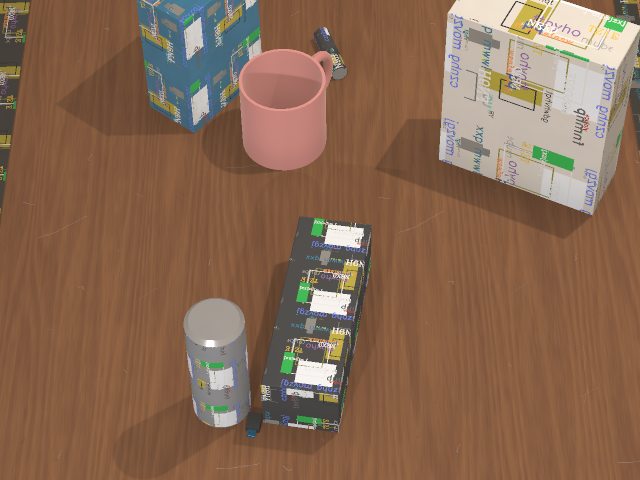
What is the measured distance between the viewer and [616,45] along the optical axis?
5.255 feet

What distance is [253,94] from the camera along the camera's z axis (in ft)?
5.906

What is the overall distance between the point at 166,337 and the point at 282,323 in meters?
0.133

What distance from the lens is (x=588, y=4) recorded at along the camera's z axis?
1937 millimetres

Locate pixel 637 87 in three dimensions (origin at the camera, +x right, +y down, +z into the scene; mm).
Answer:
(536, -257, 2935)

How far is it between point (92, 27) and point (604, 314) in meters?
0.660

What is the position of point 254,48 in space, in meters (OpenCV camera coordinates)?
(-0.069, -0.202, 1.834)

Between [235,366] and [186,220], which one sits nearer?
[235,366]

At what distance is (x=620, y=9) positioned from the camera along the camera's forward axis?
305.5cm

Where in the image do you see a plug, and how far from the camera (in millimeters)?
(253,424), 1585 millimeters

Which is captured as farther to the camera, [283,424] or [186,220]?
[186,220]

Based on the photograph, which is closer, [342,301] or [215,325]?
[215,325]

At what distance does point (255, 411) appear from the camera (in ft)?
5.254

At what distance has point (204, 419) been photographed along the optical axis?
1.584 metres

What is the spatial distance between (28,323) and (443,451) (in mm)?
418

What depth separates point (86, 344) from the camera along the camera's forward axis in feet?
5.419

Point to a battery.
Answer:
(331, 48)

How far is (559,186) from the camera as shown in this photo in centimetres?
173.5

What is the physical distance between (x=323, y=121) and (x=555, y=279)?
11.32 inches
